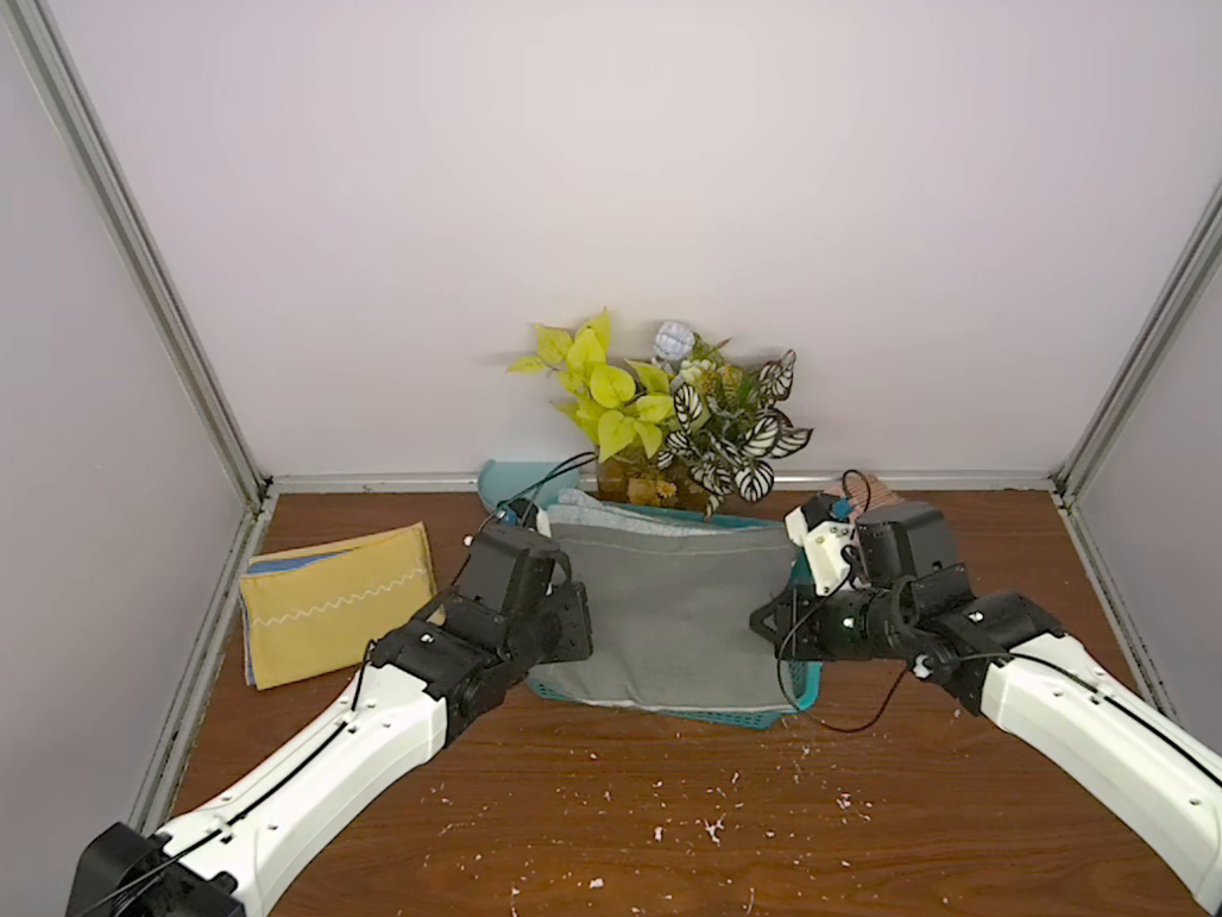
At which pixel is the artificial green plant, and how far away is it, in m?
(690, 425), 0.942 m
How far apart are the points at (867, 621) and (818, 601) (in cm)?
5.2
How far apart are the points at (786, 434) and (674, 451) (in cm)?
13.6
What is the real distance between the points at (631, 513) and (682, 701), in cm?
21.7
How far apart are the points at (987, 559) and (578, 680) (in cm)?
64.9
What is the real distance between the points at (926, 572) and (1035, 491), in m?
0.740
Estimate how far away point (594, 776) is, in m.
0.952
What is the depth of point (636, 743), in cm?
97.1
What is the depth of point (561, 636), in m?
0.757
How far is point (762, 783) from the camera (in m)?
0.945
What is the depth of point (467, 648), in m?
0.615
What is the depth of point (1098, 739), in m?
0.508
